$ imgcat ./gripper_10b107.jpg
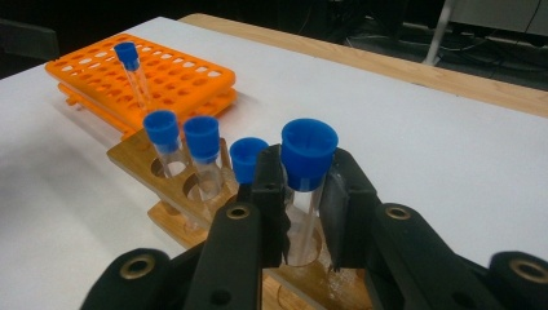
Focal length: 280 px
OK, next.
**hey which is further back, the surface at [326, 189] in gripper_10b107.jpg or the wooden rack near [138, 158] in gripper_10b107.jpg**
It would be the wooden rack near [138, 158] in gripper_10b107.jpg.

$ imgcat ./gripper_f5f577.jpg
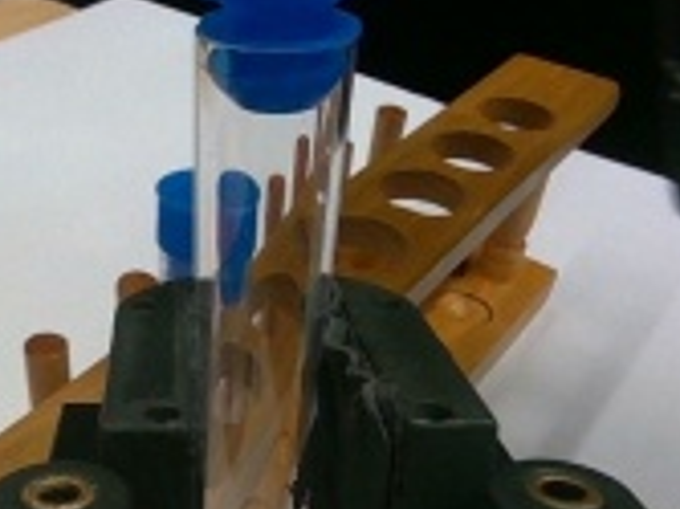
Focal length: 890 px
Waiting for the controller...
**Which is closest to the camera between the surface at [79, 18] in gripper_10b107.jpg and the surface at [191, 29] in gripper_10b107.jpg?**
The surface at [191, 29] in gripper_10b107.jpg, by the look of it.

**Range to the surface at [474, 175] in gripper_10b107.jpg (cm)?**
25.4 cm.

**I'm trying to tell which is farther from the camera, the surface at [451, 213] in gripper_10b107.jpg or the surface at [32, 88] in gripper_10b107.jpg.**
My answer is the surface at [32, 88] in gripper_10b107.jpg.

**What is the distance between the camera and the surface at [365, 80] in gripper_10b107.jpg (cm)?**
37.7 cm or so.

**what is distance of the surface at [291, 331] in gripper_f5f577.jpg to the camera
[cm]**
Roughly 7.8 cm.

